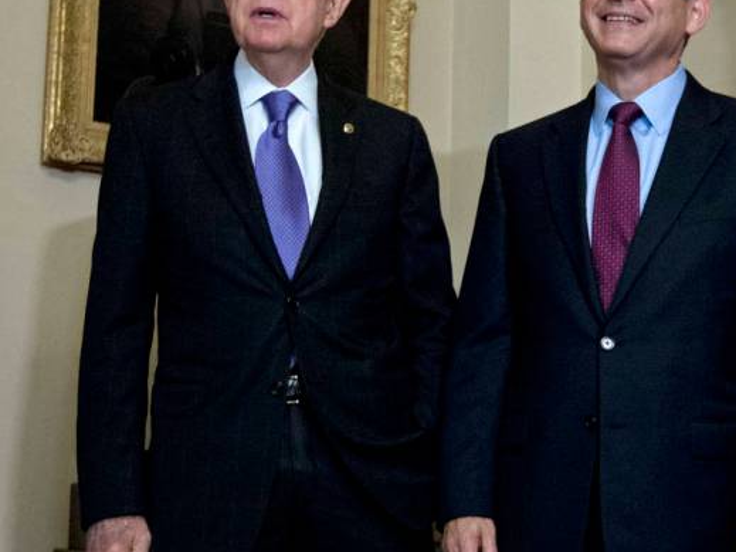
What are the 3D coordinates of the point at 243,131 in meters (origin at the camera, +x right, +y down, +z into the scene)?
(-0.18, -0.20, 2.10)

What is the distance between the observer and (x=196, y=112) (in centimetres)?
212

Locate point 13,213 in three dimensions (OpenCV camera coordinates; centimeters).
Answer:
(-72, -13, 306)

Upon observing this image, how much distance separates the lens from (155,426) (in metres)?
2.01

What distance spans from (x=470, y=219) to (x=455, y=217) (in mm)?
44

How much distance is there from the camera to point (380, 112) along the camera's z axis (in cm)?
218

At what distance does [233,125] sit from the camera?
2.10 m

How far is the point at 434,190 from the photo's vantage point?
2.17 metres

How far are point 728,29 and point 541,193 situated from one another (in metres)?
1.47

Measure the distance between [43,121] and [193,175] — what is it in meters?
1.14

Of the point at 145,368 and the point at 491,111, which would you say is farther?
the point at 491,111

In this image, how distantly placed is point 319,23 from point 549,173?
1.34ft

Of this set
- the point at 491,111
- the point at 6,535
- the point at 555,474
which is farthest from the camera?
the point at 491,111

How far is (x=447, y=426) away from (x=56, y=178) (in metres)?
1.43

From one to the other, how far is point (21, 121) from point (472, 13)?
125 cm

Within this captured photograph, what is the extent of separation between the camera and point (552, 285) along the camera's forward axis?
1967 millimetres

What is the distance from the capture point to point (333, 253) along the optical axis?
203 cm

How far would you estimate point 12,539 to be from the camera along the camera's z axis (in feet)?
9.90

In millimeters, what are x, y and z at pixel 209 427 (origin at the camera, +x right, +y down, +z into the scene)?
(-208, 199, 1950)

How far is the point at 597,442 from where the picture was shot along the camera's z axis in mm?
1865

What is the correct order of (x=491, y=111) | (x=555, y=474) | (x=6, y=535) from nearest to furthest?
1. (x=555, y=474)
2. (x=6, y=535)
3. (x=491, y=111)

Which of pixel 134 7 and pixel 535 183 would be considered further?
pixel 134 7

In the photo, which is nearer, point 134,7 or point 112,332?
point 112,332
